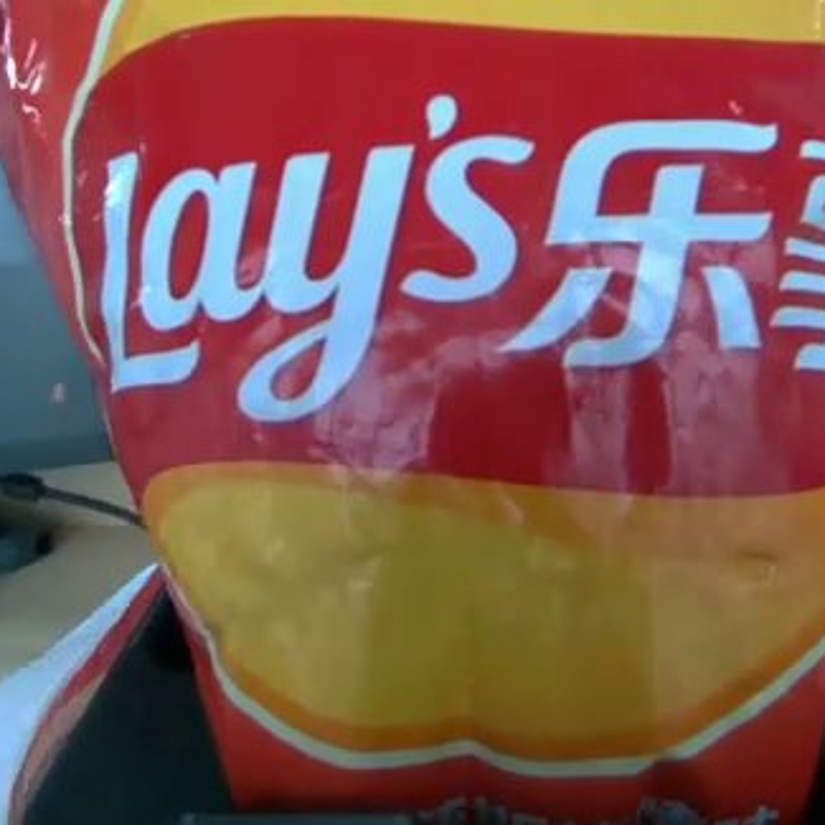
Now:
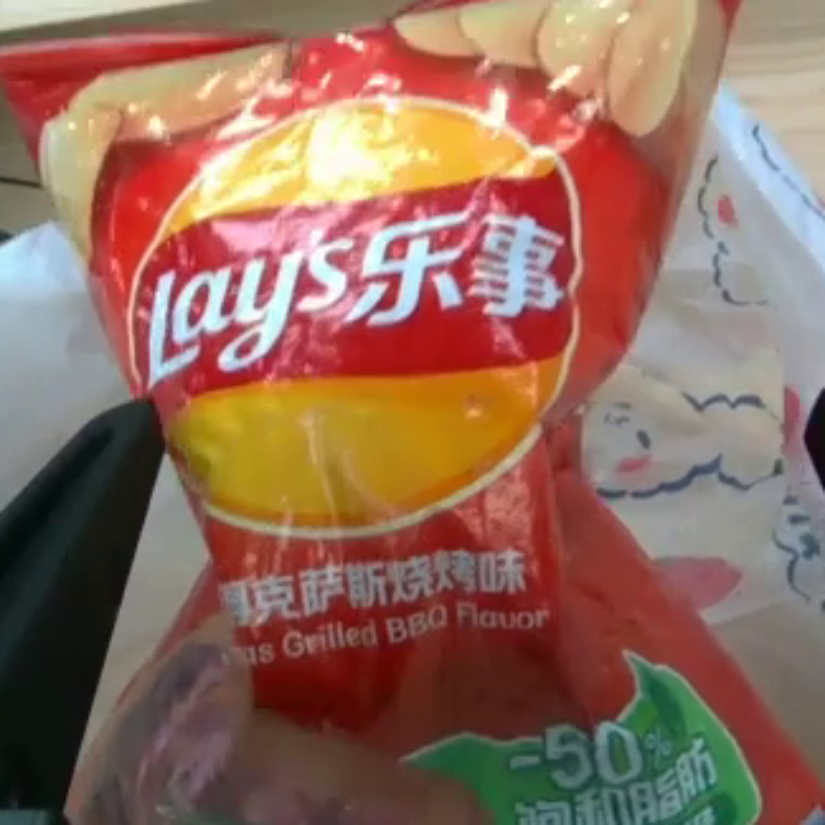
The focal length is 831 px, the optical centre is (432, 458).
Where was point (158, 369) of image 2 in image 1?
moved
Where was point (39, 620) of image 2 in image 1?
on the gripper
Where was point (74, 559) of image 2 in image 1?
on the gripper
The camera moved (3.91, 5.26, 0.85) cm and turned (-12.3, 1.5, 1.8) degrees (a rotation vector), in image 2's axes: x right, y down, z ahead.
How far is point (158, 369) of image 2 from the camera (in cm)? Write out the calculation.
Same point in image 1: it moved, so can't triangulate
Depth ≈ 12.0 cm
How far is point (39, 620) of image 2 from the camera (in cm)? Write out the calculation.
Same point in image 1: it moves with the camera, so can't triangulate
Depth ≈ 7.9 cm
